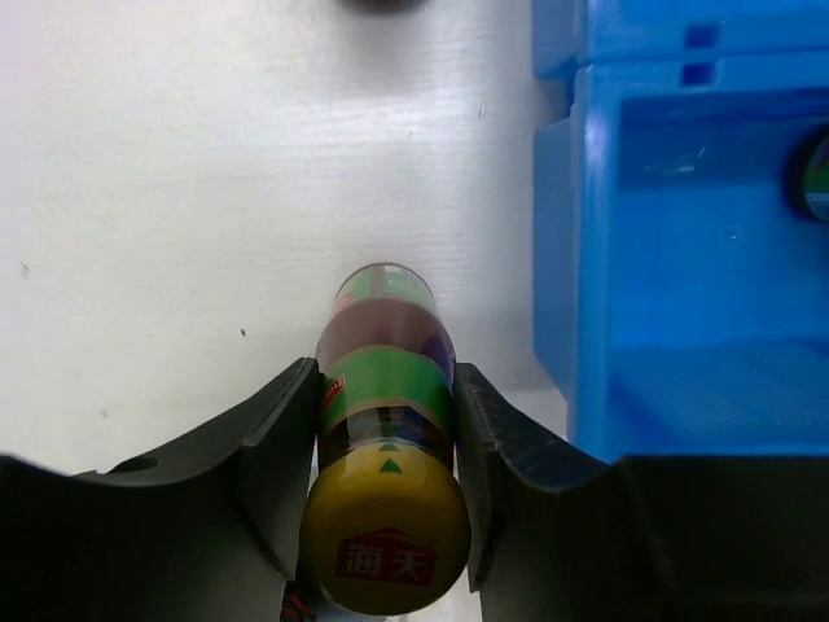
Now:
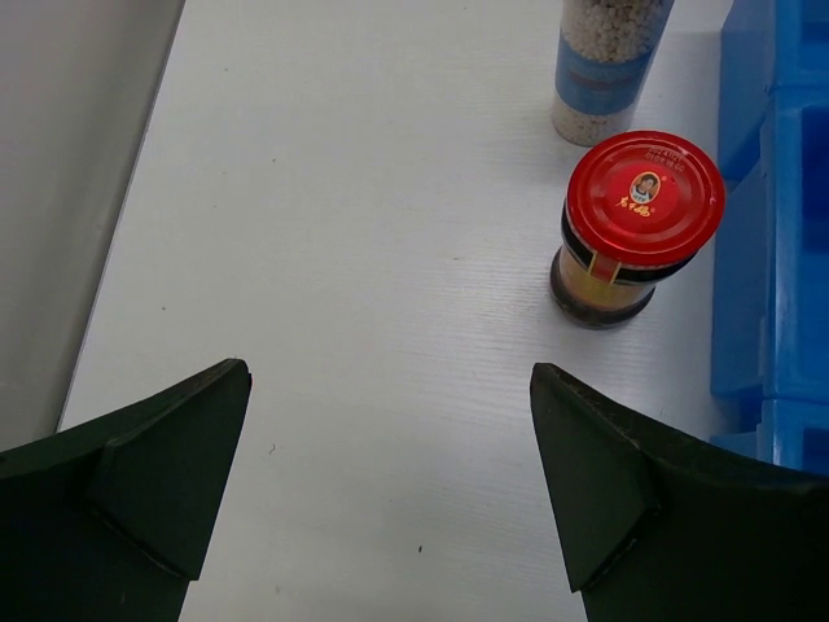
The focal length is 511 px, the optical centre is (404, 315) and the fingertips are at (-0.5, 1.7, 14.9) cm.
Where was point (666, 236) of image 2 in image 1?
out of view
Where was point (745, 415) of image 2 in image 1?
[570, 96]
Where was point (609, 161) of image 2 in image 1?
out of view
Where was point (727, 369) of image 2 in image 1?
[547, 39]
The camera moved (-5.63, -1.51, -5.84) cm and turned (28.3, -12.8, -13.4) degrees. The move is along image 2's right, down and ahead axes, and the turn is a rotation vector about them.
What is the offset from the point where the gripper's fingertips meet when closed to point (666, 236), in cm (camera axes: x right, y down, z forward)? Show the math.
Same point in image 1: out of view, so can't triangulate
Depth by eye ~ 21.8 cm
Right of the camera = (x - centre x) * depth / focal length = (666 - 404) * 21.8 / 511 = 11.2 cm
Down from the camera = (y - centre y) * depth / focal length = (236 - 315) * 21.8 / 511 = -3.4 cm
From the fingertips = (right, down, depth) - fingertips = (11.2, -3.4, 21.8) - (-0.5, 1.7, 14.9) = (11.7, -5.1, 6.9) cm
Between the fingers? no
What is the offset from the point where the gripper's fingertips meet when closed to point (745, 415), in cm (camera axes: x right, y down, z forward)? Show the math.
Same point in image 1: (570, 96)
Lens distortion: small, but the point shifts too little to triangulate reliably
Depth by eye ~ 29.8 cm
Right of the camera ~ 20.2 cm
Down from the camera ~ 5.9 cm
From the fingertips = (right, down, depth) - fingertips = (20.2, 5.9, 29.8) - (-0.5, 1.7, 14.9) = (20.7, 4.2, 14.9) cm
Between the fingers? no
